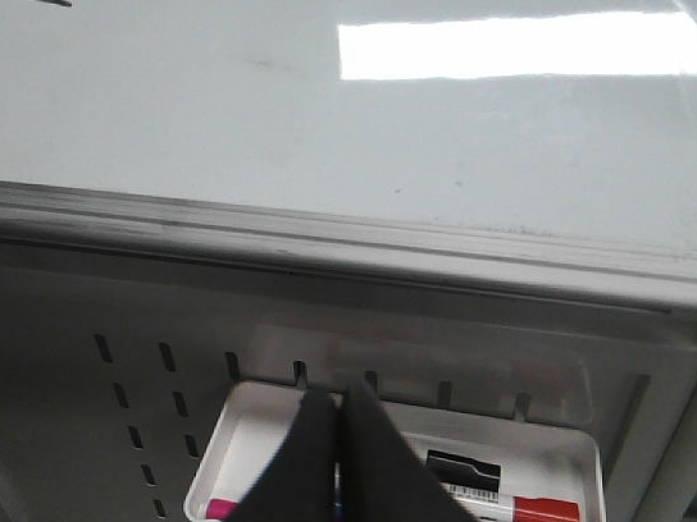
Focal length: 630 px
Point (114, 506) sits 480 millimetres from the camera.
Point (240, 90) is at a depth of 245 millimetres.
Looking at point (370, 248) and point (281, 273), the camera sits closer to point (370, 248).
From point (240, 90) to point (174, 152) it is 35 millimetres.
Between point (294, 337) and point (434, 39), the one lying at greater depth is point (294, 337).
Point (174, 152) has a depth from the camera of 244 millimetres.
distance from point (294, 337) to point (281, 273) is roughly 55 millimetres
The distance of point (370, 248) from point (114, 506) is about 369 millimetres.
